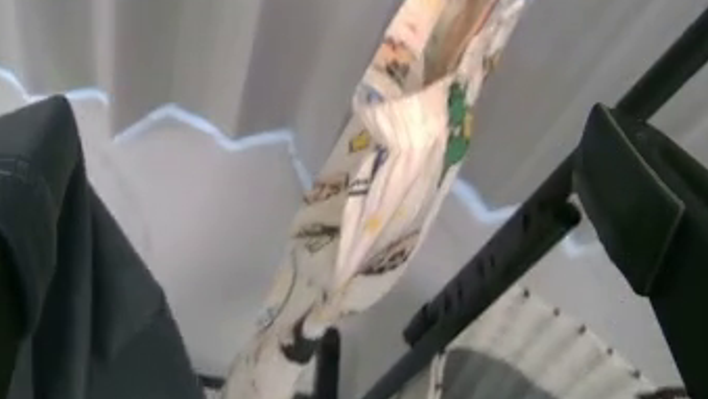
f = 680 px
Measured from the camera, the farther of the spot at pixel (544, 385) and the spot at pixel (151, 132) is the spot at pixel (151, 132).
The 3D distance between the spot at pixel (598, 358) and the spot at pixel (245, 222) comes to 0.69 metres.
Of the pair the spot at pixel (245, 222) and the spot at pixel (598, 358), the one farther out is the spot at pixel (245, 222).
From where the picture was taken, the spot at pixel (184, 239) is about 1.26 metres away.
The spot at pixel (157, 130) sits 1.36 metres from the camera.
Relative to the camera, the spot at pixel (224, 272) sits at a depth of 1.25 metres.
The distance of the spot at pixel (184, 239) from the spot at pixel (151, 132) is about 0.25 metres.
